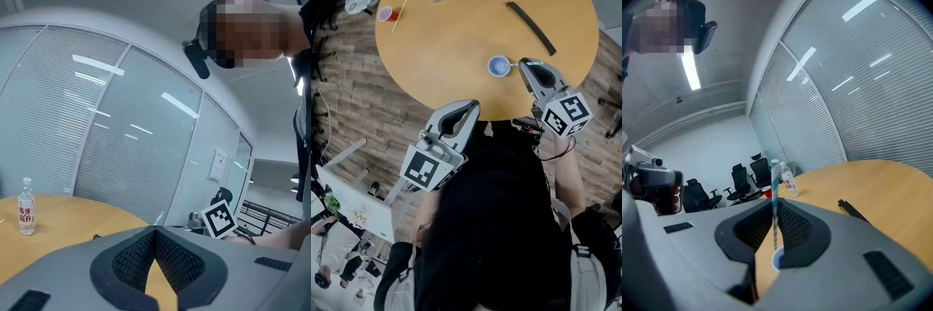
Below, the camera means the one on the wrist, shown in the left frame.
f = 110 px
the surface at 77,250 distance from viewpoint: 2 in.
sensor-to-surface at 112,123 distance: 39 in.
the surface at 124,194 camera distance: 42 in.
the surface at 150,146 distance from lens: 46 in.
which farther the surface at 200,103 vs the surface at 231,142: The surface at 231,142.
